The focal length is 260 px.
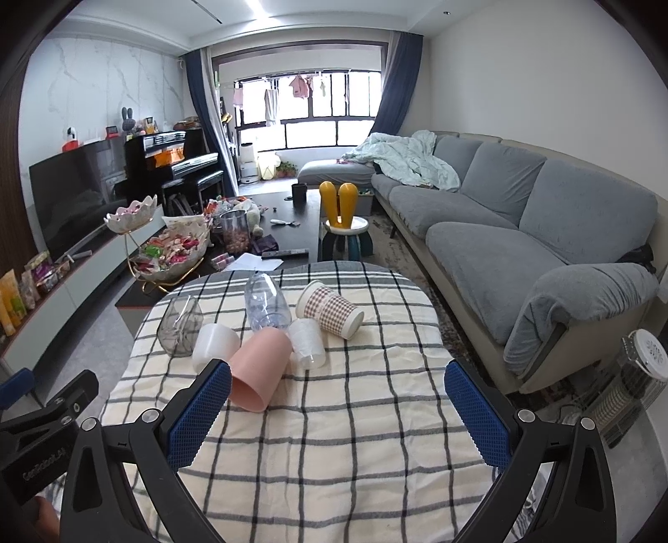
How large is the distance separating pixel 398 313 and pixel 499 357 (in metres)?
0.445

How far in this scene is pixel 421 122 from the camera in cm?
273.8

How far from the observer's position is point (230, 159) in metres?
2.927

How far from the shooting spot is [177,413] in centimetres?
6.4

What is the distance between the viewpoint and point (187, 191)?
86.81 inches

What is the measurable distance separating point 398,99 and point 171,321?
135.44 inches

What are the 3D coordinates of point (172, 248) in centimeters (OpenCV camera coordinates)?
(-53.1, -12.5, 70.0)

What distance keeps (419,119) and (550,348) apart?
10.914 feet

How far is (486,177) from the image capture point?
141.3cm

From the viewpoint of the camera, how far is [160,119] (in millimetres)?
2011

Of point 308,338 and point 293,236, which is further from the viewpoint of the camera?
point 293,236

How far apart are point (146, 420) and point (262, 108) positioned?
4.753 meters

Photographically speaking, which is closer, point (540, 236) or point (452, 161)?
point (540, 236)

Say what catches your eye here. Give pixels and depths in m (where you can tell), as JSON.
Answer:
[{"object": "white cup", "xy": [215, 345], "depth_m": 0.318}, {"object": "grey glass cup", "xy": [180, 326]}, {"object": "clear plastic bottle-like cup", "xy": [267, 303]}, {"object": "heater", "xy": [635, 384]}, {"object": "checked paper cup", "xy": [330, 313], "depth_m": 0.383}, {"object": "small clear cup", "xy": [307, 343]}]

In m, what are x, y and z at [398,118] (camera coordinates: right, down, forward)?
(0.774, -2.151, 2.712)

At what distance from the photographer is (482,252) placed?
2.695ft

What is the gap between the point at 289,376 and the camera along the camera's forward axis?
346 mm

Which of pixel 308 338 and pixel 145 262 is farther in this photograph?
pixel 145 262
